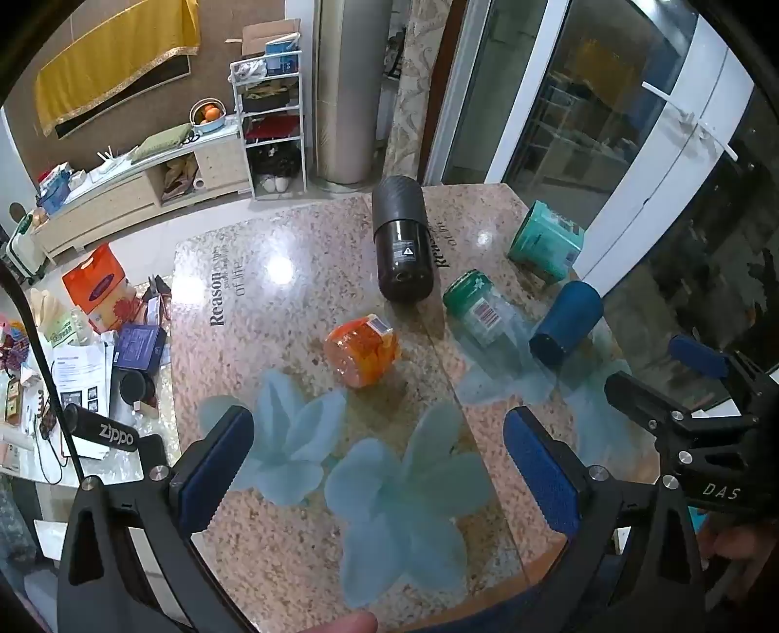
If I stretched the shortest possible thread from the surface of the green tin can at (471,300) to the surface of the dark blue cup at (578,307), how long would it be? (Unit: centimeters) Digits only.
5.6
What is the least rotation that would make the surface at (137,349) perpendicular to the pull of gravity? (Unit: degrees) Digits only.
1
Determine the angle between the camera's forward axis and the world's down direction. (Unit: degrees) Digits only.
30
